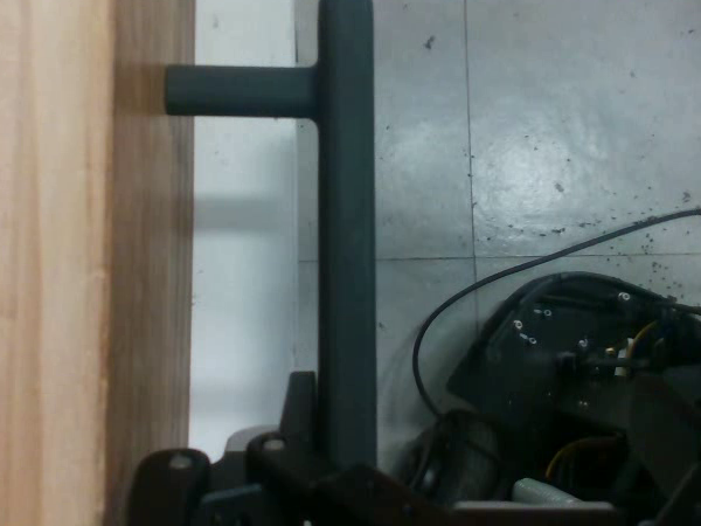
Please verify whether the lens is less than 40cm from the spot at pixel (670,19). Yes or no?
No.
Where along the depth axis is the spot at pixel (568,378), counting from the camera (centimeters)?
68.5cm.
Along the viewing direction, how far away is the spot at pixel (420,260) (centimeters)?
84.2cm.
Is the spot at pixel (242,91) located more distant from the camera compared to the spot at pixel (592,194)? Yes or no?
No.
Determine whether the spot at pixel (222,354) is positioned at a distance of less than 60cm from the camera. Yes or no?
Yes.
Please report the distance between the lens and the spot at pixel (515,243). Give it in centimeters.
85.2cm.
